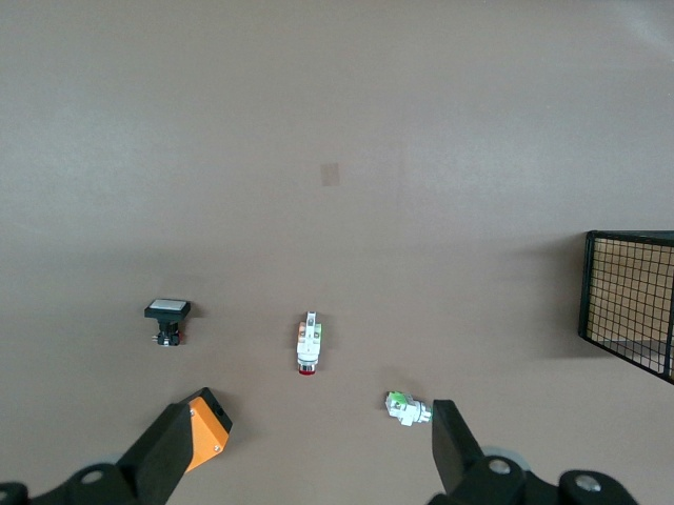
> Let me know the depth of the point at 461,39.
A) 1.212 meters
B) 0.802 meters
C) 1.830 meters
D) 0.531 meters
D
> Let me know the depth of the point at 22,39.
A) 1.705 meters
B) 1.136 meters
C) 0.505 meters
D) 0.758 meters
C
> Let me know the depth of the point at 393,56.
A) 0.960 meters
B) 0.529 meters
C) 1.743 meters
B
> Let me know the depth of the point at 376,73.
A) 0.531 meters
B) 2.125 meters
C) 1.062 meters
A
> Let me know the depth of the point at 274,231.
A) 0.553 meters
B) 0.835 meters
A
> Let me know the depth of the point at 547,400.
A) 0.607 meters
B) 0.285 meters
A
